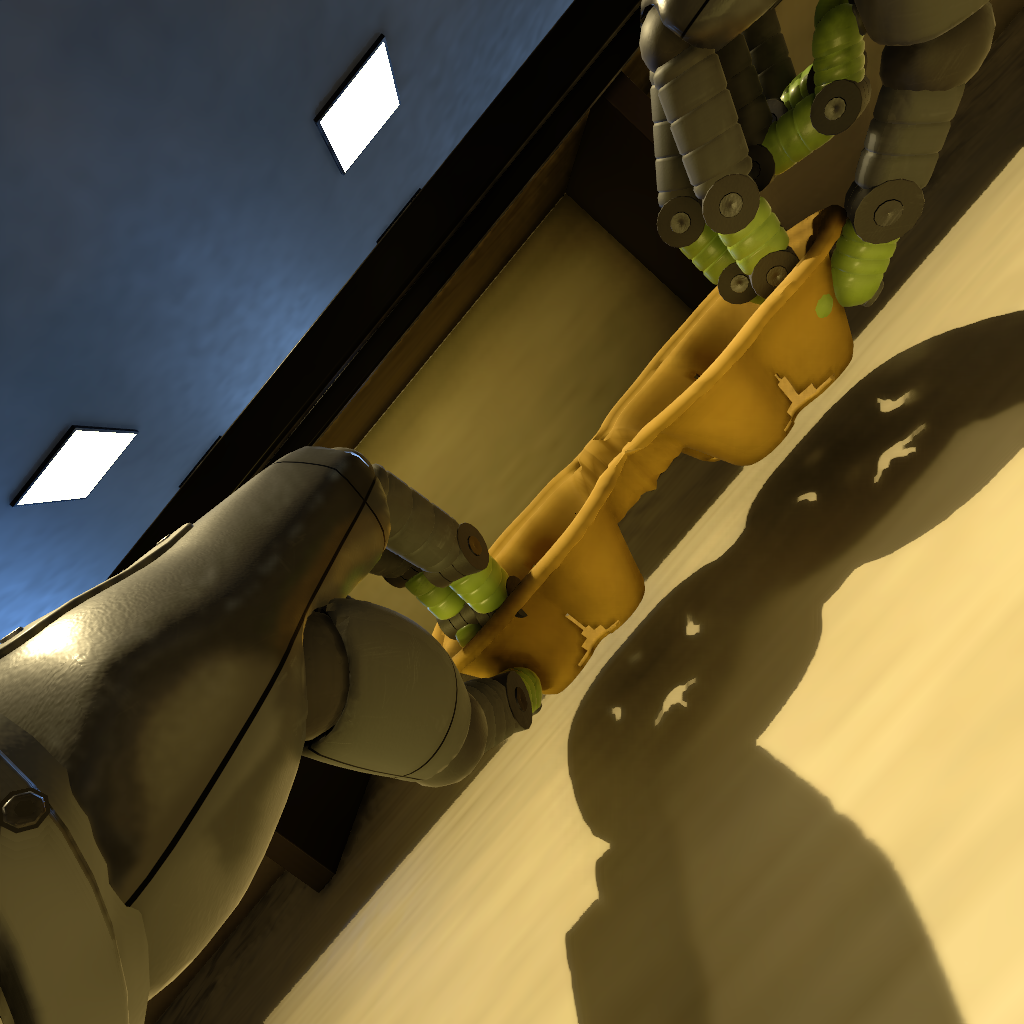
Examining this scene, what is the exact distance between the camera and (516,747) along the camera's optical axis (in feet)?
0.89

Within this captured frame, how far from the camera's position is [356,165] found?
3.81 metres

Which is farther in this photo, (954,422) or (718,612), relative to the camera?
(718,612)

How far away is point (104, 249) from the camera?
255.6cm

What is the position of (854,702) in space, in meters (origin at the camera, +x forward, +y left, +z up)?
(0.130, -0.079, -0.044)

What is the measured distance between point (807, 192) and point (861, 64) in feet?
1.20

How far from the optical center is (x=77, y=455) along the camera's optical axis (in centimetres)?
341.9

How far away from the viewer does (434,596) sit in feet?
0.62

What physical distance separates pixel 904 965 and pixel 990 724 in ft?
0.14

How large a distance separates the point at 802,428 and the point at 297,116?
12.032 ft

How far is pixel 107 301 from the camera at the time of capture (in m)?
2.79

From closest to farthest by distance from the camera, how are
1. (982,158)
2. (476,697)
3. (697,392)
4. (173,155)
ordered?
1. (476,697)
2. (697,392)
3. (982,158)
4. (173,155)

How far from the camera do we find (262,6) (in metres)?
2.36

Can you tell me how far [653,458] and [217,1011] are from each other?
470 millimetres

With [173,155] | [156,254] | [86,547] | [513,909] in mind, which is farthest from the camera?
[86,547]

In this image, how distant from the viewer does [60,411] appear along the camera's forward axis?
3.06m

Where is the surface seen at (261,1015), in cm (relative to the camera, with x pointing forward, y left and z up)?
(30.5, 13.6, -27.3)

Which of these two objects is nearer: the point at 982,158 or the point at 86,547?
the point at 982,158

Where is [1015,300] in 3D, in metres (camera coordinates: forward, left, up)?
(0.187, -0.168, 0.070)

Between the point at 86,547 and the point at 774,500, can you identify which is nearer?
the point at 774,500

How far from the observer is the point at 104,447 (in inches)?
141.66

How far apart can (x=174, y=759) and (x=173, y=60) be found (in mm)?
3072

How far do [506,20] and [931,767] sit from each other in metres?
5.43
